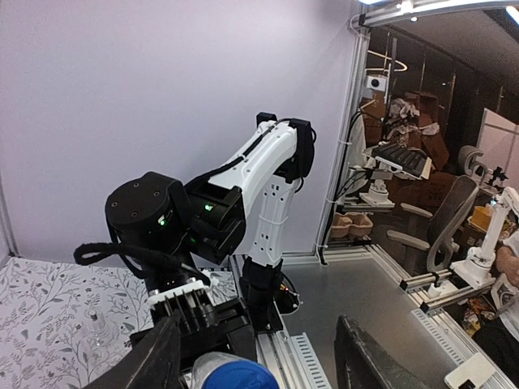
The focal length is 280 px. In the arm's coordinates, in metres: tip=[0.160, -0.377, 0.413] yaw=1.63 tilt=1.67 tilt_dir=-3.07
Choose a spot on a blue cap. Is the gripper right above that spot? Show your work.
Blue cap: at (235, 374)
Going straight down, the gripper lands: below the picture
Offset right in the picture ~ -0.006 m
Offset up in the picture ~ -0.013 m (measured parallel to the ground, though from here the point appears above the landing spot)
Picture right, in the arm's axes = (cos(yaw), sin(yaw)) = (cos(1.63), sin(1.63)) = (-0.059, 0.998)
Picture up, in the arm's axes = (-sin(yaw), cos(yaw)) = (-0.998, -0.059)
Move = offset right * picture right + offset up * picture up = -0.006 * (-0.059, 0.998) + (-0.013) * (-0.998, -0.059) = (0.013, -0.005) m
Target = tip + move = (0.160, -0.377) + (0.013, -0.005) = (0.173, -0.382) m
Length of the move = sqrt(0.013**2 + (-0.005)**2) = 0.014 m
Lined up (within 0.02 m)? 0.014 < 0.02, so yes
